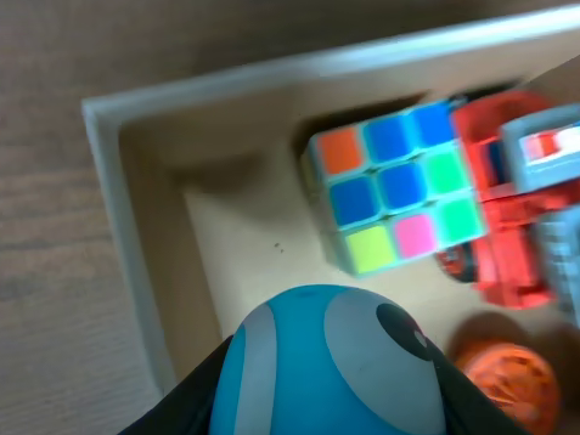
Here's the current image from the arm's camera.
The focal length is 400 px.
the cube seen at (x=393, y=186)/point (x=114, y=294) farther from lens: point (x=114, y=294)
point (x=578, y=63) depth value: 15.5 centimeters
point (x=483, y=125) depth: 15.3 centimeters
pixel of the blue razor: not found
round blue-and-grey toy (x, y): (x=326, y=356)
